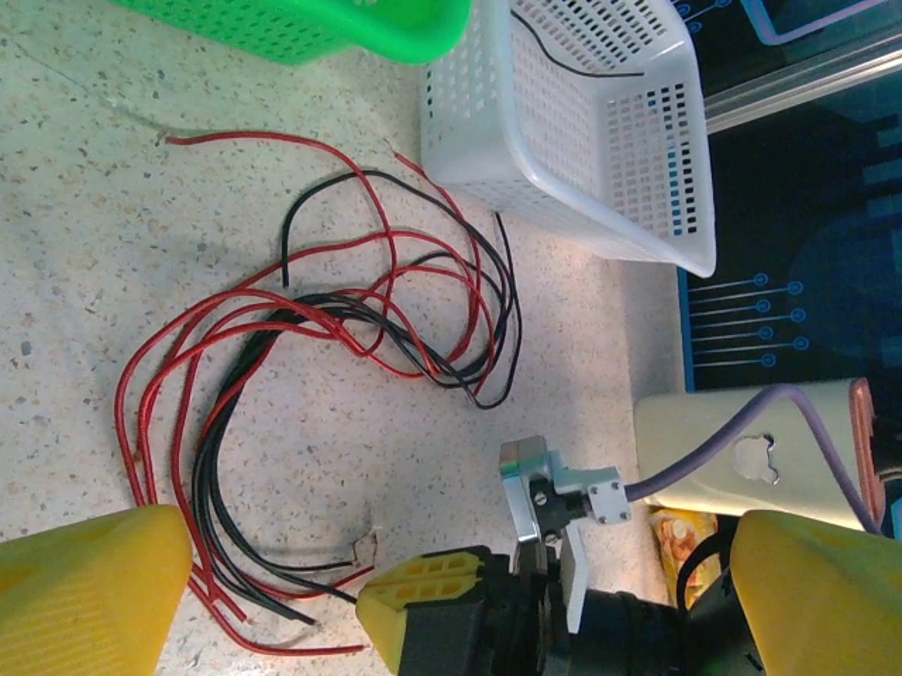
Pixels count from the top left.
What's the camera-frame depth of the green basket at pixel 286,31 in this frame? 10.0 inches
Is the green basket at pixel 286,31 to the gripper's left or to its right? left
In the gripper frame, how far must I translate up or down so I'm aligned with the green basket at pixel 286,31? 3.3 inches up
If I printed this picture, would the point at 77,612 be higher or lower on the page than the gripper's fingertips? lower
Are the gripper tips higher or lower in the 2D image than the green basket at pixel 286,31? lower
